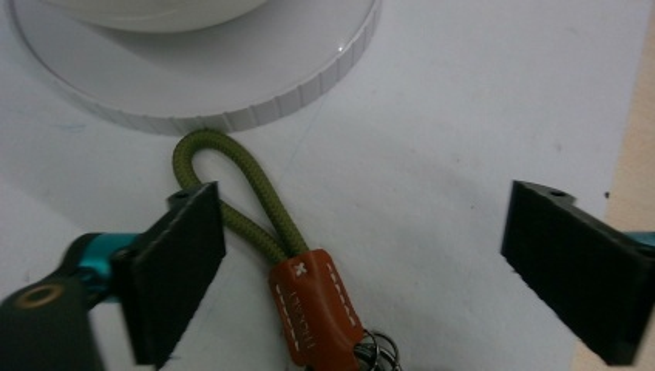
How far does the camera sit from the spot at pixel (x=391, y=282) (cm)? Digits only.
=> 12.4
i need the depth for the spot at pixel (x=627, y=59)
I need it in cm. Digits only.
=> 15.6
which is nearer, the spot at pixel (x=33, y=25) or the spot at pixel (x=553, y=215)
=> spot at pixel (x=553, y=215)
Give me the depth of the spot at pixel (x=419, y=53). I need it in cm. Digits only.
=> 15.4
